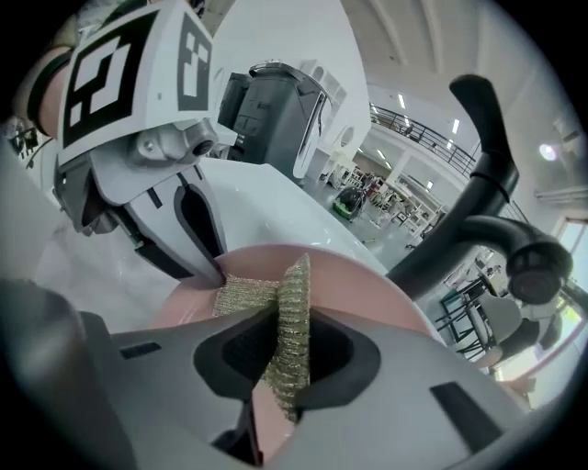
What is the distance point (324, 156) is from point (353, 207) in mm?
1349

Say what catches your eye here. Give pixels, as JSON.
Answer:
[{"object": "scrubber", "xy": [294, 294]}]

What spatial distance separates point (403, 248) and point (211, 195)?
2992 millimetres

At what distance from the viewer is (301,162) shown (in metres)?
1.168

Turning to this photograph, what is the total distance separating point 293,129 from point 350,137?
9.842 ft

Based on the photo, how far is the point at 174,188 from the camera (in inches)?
2.99

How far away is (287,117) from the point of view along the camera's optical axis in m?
0.767

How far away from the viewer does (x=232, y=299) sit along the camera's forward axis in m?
0.117

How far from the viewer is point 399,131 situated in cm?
367.2

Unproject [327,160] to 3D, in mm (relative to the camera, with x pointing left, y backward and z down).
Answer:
(-676, -2344, -1434)

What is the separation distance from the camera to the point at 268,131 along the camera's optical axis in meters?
0.802

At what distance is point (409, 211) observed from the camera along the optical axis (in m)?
3.494

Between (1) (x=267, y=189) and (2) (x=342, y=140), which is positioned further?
(2) (x=342, y=140)

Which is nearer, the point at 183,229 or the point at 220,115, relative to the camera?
the point at 183,229

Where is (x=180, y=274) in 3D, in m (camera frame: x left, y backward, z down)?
(0.081, -0.084, 0.027)

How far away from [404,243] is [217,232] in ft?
11.236

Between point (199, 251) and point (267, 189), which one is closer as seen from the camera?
point (199, 251)

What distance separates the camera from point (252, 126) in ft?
2.694
